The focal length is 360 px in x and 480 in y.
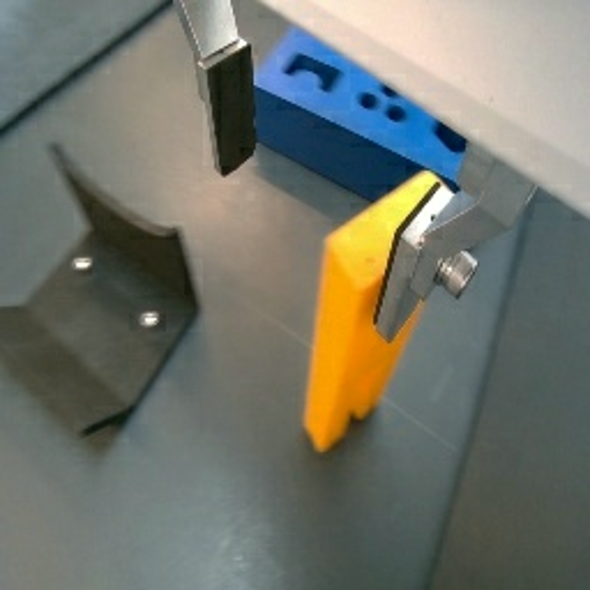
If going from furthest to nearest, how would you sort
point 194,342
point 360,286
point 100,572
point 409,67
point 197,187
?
point 197,187 > point 194,342 > point 100,572 > point 360,286 > point 409,67

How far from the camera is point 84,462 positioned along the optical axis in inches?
9.49

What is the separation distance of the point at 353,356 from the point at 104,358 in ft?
0.629

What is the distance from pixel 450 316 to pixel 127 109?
1.206 ft

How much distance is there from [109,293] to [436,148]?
28.3 centimetres

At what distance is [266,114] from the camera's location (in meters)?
0.348

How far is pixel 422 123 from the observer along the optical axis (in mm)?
311

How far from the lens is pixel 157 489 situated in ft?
0.769

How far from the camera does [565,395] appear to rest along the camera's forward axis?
0.215 m

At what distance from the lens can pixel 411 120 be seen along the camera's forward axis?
313 mm

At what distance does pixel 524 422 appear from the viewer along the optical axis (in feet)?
0.729

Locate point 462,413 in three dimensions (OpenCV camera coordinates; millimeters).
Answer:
(125, 64, 257)

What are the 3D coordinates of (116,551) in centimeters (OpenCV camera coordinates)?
(-10.6, 11.9, 21.9)

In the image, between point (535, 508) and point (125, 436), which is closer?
point (535, 508)

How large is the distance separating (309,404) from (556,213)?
0.252m

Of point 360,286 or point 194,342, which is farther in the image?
point 194,342

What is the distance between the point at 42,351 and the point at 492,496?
30.2 centimetres

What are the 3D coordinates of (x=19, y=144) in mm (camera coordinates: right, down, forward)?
(-280, -118, 371)

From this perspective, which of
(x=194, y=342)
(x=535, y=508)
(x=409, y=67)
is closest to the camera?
(x=409, y=67)

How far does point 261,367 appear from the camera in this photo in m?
0.271

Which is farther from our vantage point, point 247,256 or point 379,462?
point 247,256

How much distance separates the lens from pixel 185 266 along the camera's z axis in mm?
252

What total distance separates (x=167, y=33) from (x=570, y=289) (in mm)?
483
